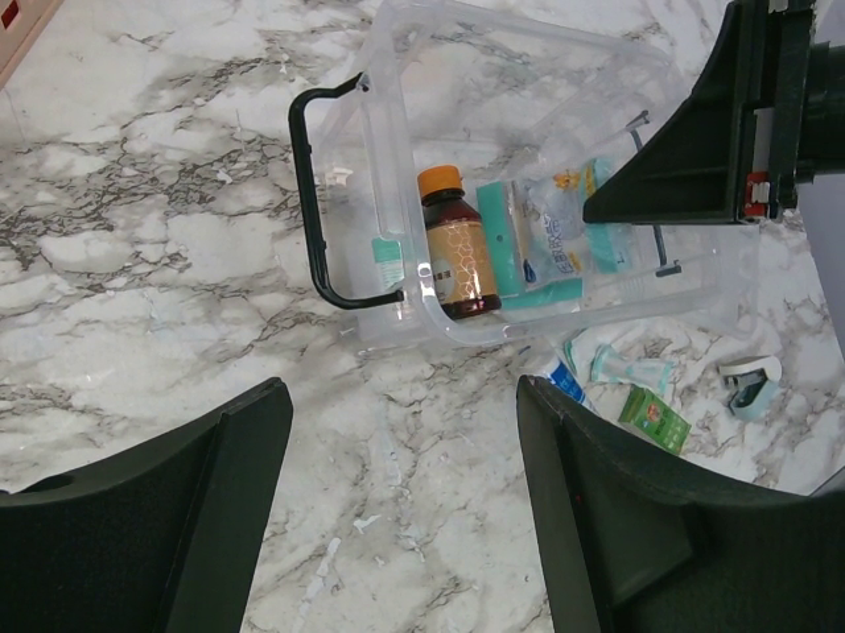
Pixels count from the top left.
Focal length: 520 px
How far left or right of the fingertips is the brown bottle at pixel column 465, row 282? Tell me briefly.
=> 1.3 inches right, more or less.
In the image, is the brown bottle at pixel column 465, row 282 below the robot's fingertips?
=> No.
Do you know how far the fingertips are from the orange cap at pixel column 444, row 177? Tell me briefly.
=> Approximately 8.5 inches.
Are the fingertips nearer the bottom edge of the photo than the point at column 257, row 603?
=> No.
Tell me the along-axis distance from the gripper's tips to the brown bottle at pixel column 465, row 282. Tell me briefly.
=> 5.6 inches or so.
